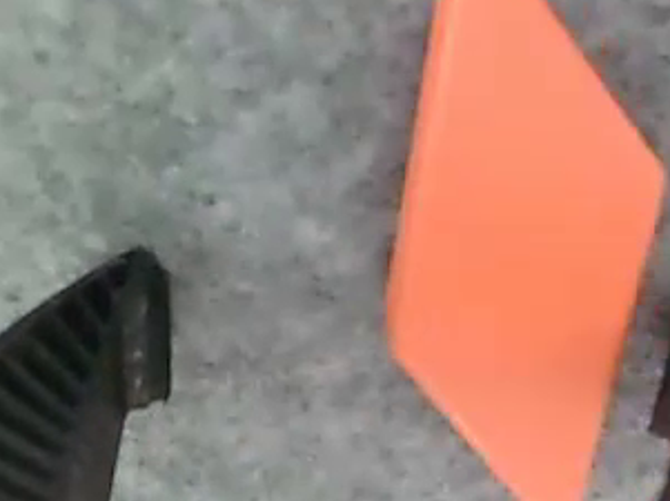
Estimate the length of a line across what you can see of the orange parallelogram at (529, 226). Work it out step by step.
Physical size ~ 2.9 cm
Endpoints: (401, 204), (651, 247)
Apparent size = sqrt((651 - 401)**2 + (247 - 204)**2) = 254 px
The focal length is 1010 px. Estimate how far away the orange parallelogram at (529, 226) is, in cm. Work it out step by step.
Distance from the camera = focal length * physical size / apparent size = 1010 * 2.9 / 254 = 11.5 cm
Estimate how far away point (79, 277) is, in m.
0.122
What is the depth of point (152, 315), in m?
0.114
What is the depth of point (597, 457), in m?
0.128
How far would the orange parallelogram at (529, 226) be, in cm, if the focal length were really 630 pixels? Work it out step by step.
Distance from the camera = focal length * physical size / apparent size = 630 * 2.9 / 254 = 7.2 cm
